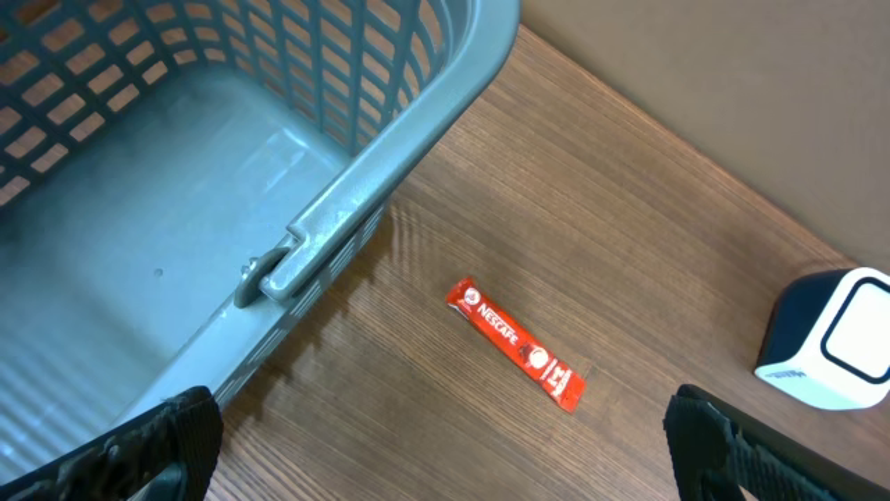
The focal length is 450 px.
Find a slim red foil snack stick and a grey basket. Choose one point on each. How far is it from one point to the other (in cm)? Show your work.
Slim red foil snack stick: at (561, 382), depth ≈ 41.9 cm
Grey basket: at (220, 124), depth ≈ 40.4 cm
Offset across the image ≈ 38.9 cm
Depth offset = 41.9 - 40.4 = 1.5 cm
Straight-line distance = sqrt(offset across the image^2 + depth offset^2) = sqrt(38.9^2 + 1.5^2) = 38.9 cm
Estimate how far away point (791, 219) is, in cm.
51.3
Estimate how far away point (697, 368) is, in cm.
45.0
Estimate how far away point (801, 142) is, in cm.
43.6
